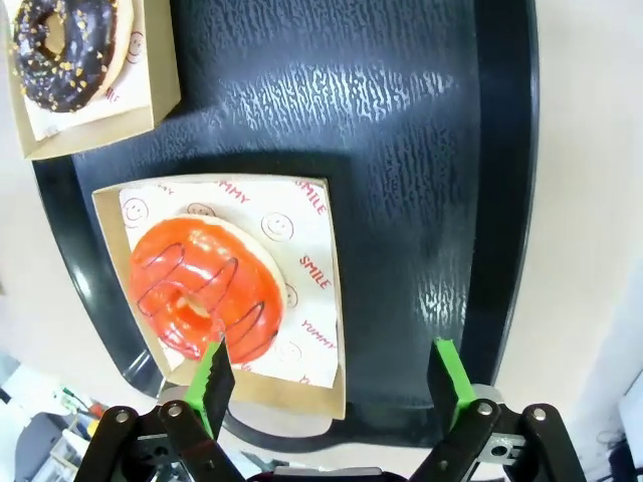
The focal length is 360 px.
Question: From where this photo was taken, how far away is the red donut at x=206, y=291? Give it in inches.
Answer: about 6.5 in

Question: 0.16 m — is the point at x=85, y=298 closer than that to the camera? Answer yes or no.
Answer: no

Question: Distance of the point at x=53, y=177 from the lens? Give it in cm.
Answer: about 19.7 cm

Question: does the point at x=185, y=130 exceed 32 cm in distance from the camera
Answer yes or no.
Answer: no

